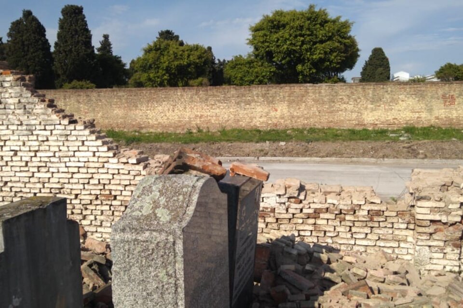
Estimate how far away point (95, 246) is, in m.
5.844
